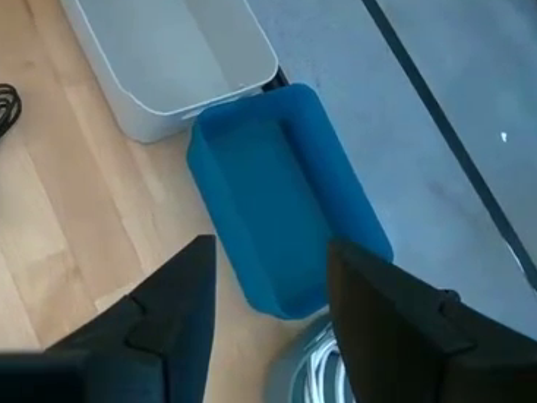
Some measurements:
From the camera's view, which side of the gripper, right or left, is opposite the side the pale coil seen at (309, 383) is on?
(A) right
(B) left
B
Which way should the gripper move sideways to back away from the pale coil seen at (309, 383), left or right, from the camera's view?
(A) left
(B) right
A
